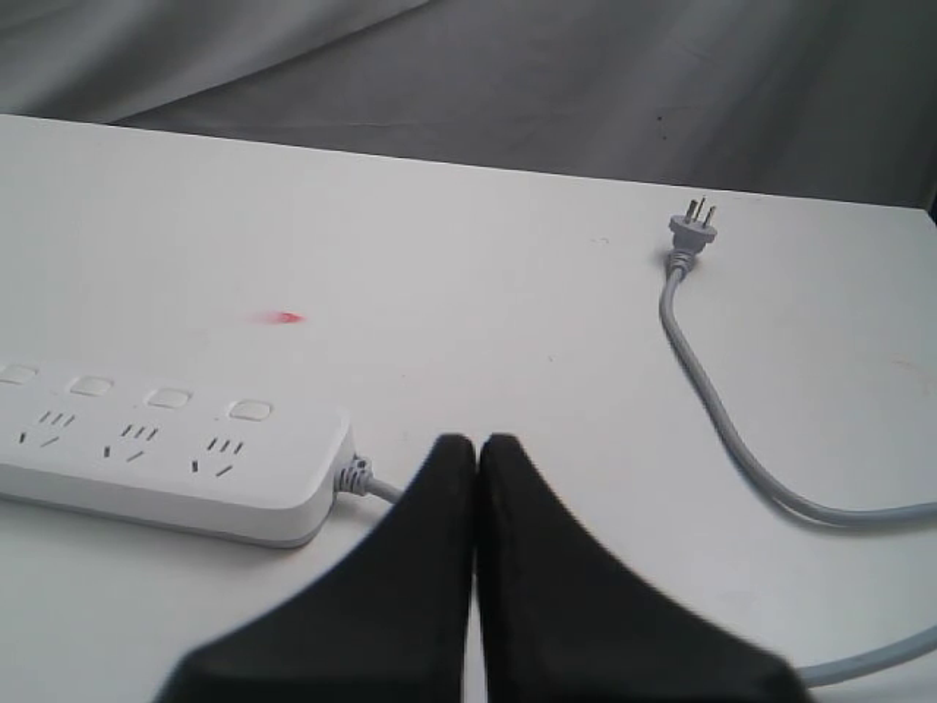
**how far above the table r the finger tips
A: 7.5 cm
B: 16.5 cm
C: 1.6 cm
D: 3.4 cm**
B

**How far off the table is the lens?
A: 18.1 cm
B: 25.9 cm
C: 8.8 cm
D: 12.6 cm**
B

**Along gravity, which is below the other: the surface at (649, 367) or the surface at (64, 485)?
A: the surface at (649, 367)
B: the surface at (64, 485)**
A

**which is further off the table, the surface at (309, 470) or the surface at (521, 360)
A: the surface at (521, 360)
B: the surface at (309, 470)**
B

